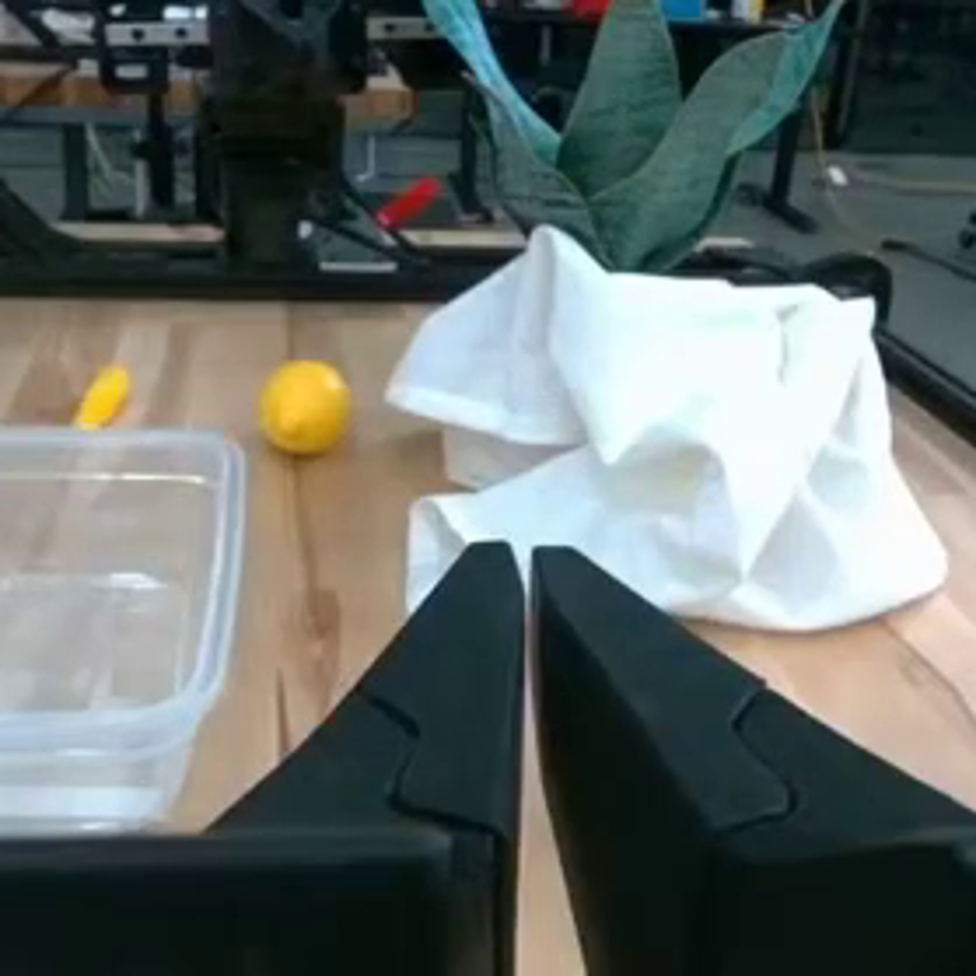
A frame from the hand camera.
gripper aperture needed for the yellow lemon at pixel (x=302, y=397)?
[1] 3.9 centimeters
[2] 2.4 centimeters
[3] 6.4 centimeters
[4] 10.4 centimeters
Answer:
[1] 3.9 centimeters
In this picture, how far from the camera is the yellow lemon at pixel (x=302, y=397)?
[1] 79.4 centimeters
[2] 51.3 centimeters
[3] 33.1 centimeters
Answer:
[2] 51.3 centimeters
